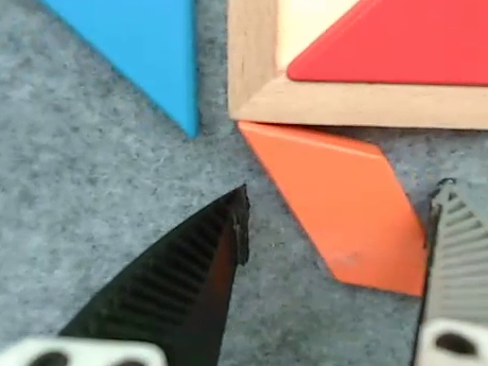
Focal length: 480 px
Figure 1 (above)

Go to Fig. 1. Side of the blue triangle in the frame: left.
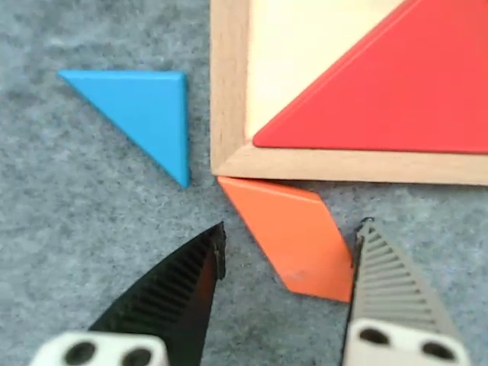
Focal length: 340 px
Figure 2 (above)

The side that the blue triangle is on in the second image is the left.
